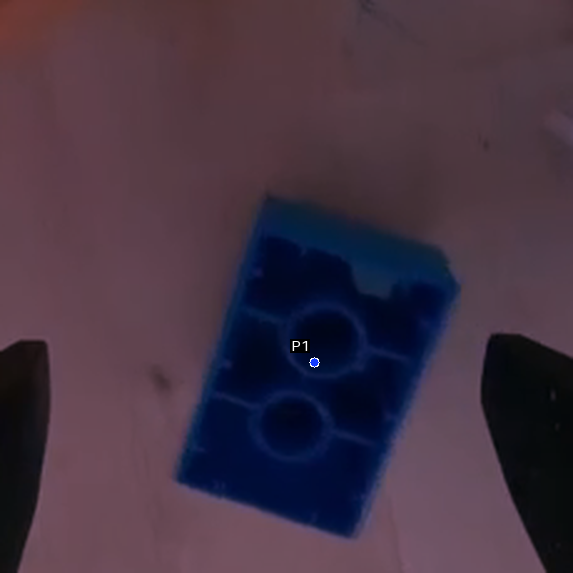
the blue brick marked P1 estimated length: 51 mm
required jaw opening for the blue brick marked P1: 32 mm
